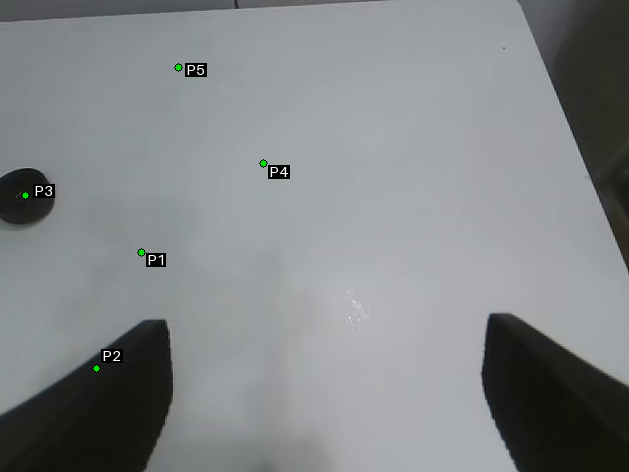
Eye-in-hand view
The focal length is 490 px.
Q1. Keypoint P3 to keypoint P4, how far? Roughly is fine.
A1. 20cm

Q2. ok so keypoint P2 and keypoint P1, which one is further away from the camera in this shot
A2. Keypoint P1

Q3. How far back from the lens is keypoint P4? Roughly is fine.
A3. 46cm

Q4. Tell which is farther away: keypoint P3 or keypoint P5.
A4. Keypoint P5

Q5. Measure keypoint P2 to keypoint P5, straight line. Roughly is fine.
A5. 49cm

